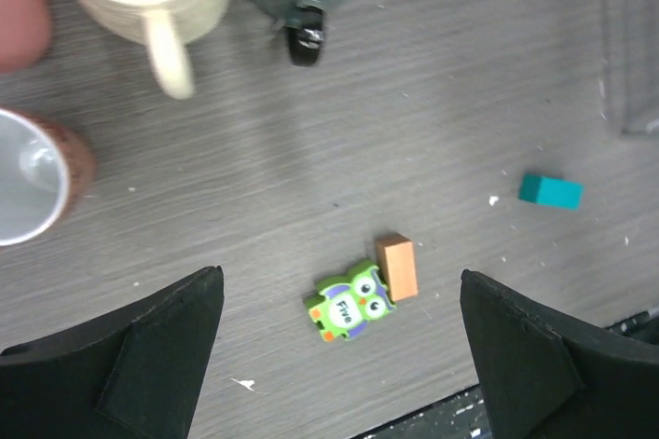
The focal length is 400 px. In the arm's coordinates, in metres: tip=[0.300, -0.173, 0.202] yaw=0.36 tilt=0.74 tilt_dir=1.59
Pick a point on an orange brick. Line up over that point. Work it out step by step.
Orange brick: at (392, 246)
Spot straight below the gripper: (276, 208)
Gap right in the image ≈ 0.092 m
Gap up in the image ≈ -0.034 m
Image right, in the arm's axes = (cos(yaw), sin(yaw)) = (cos(0.36), sin(0.36)) = (0.936, 0.352)
Image up, in the arm's axes = (-sin(yaw), cos(yaw)) = (-0.352, 0.936)
Move = gap right × image right + gap up × image up = 0.092 × (0.936, 0.352) + (-0.034) × (-0.352, 0.936) = (0.098, 0.001) m
New position = tip + move = (0.300, -0.173) + (0.098, 0.001) = (0.398, -0.172) m
Length of the move = √(0.098² + 0.001²) = 0.098 m
Already lined up (within 0.02 m)? 0.098 ≥ 0.02, so no
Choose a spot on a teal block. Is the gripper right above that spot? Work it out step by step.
Teal block: at (546, 191)
Spot straight below the gripper: (276, 208)
Gap right in the image ≈ 0.240 m
Gap up in the image ≈ 0.008 m
Image right, in the arm's axes = (cos(yaw), sin(yaw)) = (cos(0.36), sin(0.36)) = (0.936, 0.352)
Image up, in the arm's axes = (-sin(yaw), cos(yaw)) = (-0.352, 0.936)
Move = gap right × image right + gap up × image up = 0.240 × (0.936, 0.352) + 0.008 × (-0.352, 0.936) = (0.222, 0.092) m
New position = tip + move = (0.300, -0.173) + (0.222, 0.092) = (0.522, -0.081) m
Length of the move = √(0.222² + 0.092²) = 0.240 m
Lined up (within 0.02 m)? 0.240 ≥ 0.02, so no
